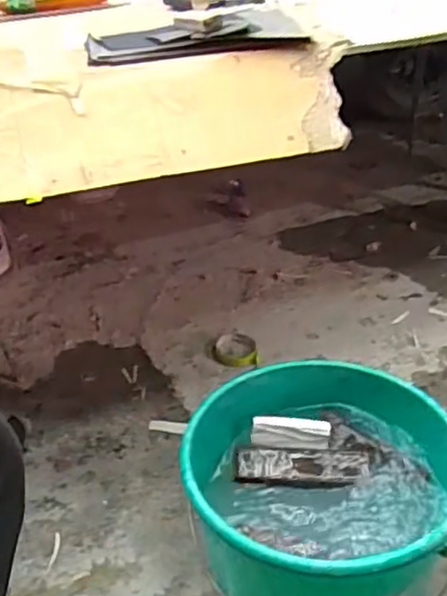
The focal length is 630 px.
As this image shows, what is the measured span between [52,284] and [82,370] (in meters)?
0.382

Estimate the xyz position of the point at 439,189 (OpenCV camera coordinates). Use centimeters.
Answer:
(59.9, -30.3, 177.5)

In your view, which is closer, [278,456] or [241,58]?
[278,456]

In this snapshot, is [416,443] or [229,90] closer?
[416,443]

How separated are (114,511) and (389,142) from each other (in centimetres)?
164.7

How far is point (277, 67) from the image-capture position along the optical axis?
819 millimetres

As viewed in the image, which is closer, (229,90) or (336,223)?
(229,90)

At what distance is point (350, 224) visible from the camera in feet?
5.388

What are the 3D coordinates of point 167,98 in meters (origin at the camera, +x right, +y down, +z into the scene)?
(-0.068, -0.242, 0.761)

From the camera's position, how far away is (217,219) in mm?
1716

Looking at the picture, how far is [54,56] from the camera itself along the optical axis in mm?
1393

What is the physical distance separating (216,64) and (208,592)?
66.5cm

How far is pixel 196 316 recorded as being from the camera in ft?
4.246

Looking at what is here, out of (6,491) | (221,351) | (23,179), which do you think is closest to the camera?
(6,491)

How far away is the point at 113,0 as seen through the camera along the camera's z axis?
4.421ft

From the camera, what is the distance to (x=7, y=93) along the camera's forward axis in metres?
0.719

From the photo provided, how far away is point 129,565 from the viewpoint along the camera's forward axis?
2.662ft

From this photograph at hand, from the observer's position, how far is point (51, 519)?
884mm

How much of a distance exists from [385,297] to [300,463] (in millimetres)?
707

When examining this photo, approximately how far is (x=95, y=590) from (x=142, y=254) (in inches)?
34.65

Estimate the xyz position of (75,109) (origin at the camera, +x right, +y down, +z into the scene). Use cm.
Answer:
(-17.5, -22.2, 73.6)

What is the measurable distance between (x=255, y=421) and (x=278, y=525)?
0.411 feet

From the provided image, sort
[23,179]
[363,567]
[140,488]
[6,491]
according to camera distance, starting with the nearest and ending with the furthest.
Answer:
[6,491], [363,567], [23,179], [140,488]
